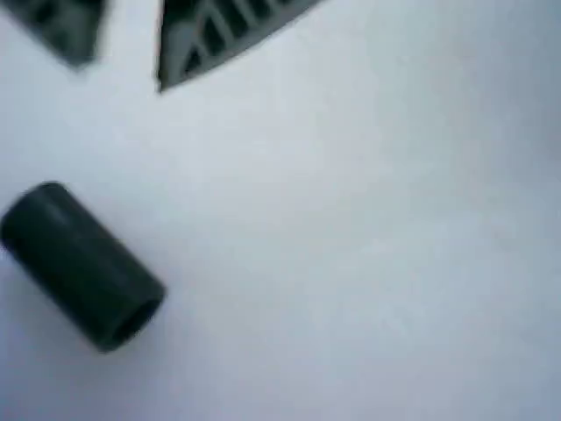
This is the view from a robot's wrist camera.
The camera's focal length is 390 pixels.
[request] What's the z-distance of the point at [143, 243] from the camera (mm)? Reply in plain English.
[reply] The photo places the point at [143, 243] at a depth of 207 millimetres.
